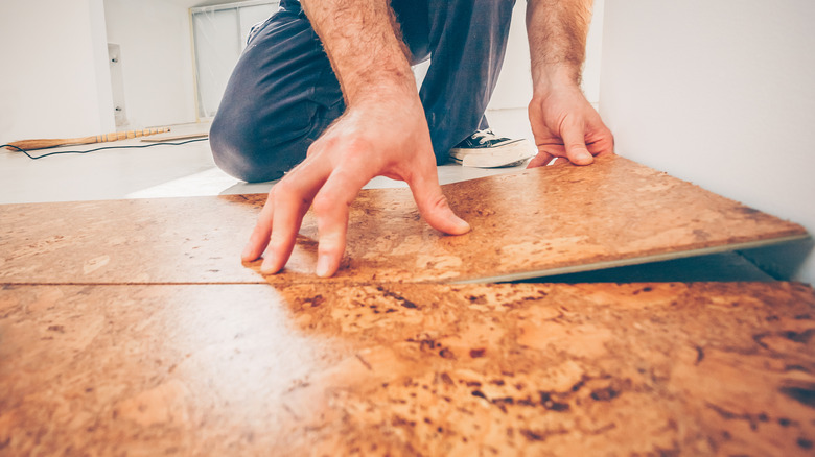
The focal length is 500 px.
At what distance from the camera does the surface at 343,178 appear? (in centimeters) Roughly 32.7 centimeters.
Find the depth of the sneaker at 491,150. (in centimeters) Roughly 80.7 centimeters.
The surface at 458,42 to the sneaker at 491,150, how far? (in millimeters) Roughly 178 millimeters.
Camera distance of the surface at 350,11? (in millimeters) Roughly 427 millimeters.
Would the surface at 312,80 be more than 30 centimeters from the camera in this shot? Yes.
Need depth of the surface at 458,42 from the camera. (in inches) Roughly 28.5 inches.
